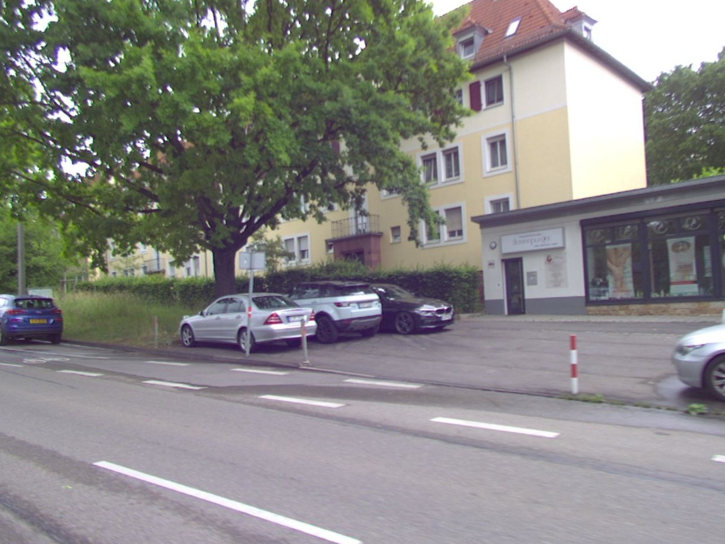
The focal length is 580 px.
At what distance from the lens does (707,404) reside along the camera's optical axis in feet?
25.0

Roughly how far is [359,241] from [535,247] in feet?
38.1

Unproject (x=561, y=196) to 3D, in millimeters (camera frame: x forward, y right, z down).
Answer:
(23864, 8155, -3001)

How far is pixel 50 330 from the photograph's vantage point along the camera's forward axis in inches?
756

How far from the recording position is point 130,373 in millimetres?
12120

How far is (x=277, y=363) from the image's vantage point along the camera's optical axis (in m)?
12.6

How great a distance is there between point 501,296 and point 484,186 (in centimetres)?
611

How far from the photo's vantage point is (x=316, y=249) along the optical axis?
113ft

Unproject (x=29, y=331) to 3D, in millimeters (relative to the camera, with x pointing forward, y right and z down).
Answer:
(18695, -10841, 1888)

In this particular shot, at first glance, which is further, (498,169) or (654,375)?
(498,169)

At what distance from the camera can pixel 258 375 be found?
38.0ft

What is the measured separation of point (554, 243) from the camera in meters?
20.8

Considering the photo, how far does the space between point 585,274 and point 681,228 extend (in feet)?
15.9

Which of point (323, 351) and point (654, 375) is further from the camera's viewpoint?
point (323, 351)

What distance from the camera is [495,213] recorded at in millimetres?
26388

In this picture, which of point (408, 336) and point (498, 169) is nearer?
point (408, 336)

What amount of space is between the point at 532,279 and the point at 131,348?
14044mm

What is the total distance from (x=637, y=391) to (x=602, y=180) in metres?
19.4

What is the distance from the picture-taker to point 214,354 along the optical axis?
14818 millimetres

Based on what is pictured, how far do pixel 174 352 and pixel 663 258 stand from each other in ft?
61.7

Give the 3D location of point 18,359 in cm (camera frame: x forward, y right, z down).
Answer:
(1573, -942, 233)

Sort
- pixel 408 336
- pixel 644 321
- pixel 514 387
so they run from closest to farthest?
pixel 514 387 < pixel 408 336 < pixel 644 321

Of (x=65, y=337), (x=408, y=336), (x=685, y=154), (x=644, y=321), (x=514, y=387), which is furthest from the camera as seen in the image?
(x=685, y=154)
